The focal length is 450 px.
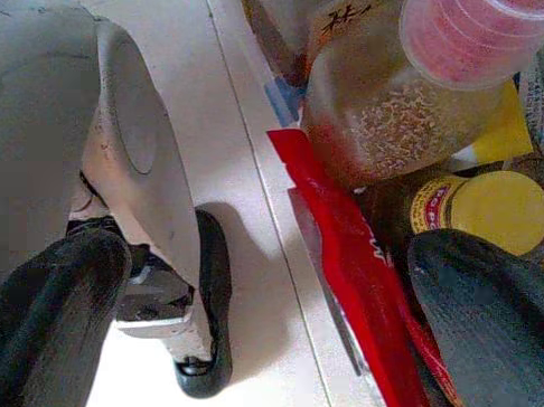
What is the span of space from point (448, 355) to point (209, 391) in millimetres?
437

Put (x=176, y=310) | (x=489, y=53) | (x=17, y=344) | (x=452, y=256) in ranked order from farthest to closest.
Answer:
(x=176, y=310) > (x=489, y=53) > (x=452, y=256) > (x=17, y=344)

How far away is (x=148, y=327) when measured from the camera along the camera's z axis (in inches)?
12.64

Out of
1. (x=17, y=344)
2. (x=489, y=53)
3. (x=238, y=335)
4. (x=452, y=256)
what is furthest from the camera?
(x=238, y=335)

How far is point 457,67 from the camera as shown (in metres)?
0.128

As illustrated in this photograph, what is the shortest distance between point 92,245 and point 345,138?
0.114 meters

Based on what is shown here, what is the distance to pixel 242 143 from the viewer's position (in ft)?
1.885

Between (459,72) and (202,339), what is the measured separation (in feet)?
1.145

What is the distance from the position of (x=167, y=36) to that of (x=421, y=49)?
520 millimetres

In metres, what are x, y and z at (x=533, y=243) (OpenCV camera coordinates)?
(0.084, 0.013, 0.151)

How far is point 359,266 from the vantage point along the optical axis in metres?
0.189

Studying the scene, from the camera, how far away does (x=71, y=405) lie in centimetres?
7.3

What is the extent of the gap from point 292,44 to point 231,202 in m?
0.378

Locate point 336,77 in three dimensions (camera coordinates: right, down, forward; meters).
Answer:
(0.024, -0.047, 0.172)

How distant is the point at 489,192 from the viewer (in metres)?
0.152

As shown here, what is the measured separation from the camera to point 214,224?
0.534 metres

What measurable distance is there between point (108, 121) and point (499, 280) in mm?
145

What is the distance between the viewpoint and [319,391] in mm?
539

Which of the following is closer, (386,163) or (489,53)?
(489,53)

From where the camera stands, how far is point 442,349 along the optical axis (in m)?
0.094

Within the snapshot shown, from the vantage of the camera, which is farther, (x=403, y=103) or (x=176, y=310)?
(x=176, y=310)

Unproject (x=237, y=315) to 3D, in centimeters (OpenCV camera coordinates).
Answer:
(-4.3, 13.8, 55.6)

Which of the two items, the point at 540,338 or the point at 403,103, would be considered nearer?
the point at 540,338
